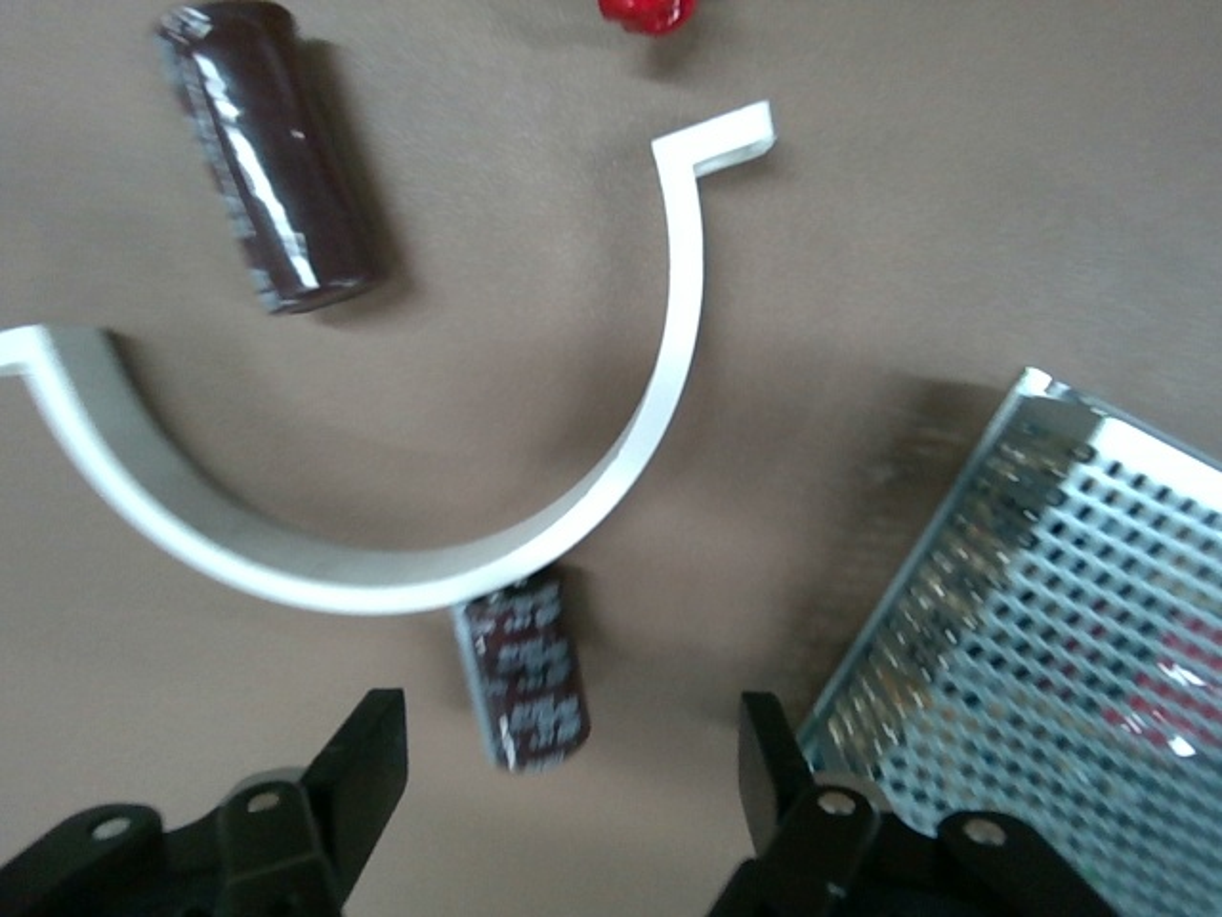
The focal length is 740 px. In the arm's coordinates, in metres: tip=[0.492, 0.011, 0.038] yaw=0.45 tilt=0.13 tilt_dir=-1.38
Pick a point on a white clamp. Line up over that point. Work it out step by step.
White clamp: at (382, 556)
Going straight down, the gripper lands at: (581, 680)
Error right in the image ≈ -0.055 m
Error up in the image ≈ 0.030 m
Image right, in the arm's axes = (cos(yaw), sin(yaw)) = (cos(0.45), sin(0.45)) = (0.900, 0.435)
Image up, in the arm's axes = (-sin(yaw), cos(yaw)) = (-0.435, 0.900)
Move = error right × image right + error up × image up = -0.055 × (0.900, 0.435) + 0.030 × (-0.435, 0.900) = (-0.063, 0.003) m
Goal = tip + move = (0.492, 0.011) + (-0.063, 0.003) = (0.429, 0.014) m
Distance to move = √((-0.063)² + 0.003²) = 0.063 m
Lined up to begin with (within 0.02 m)? 0.063 ≥ 0.02, so no
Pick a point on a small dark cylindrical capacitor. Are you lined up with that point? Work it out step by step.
Small dark cylindrical capacitor: at (522, 675)
Going straight down, the gripper lands at: (581, 680)
Error right in the image ≈ -0.014 m
Error up in the image ≈ 0.006 m
Image right, in the arm's axes = (cos(yaw), sin(yaw)) = (cos(0.45), sin(0.45)) = (0.900, 0.435)
Image up, in the arm's axes = (-sin(yaw), cos(yaw)) = (-0.435, 0.900)
Move = error right × image right + error up × image up = -0.014 × (0.900, 0.435) + 0.006 × (-0.435, 0.900) = (-0.015, -0.001) m
Goal = tip + move = (0.492, 0.011) + (-0.015, -0.001) = (0.477, 0.010) m
Distance to move = √((-0.015)² + (-0.001)²) = 0.015 m
Lined up (within 0.02 m)? 0.015 < 0.02, so yes
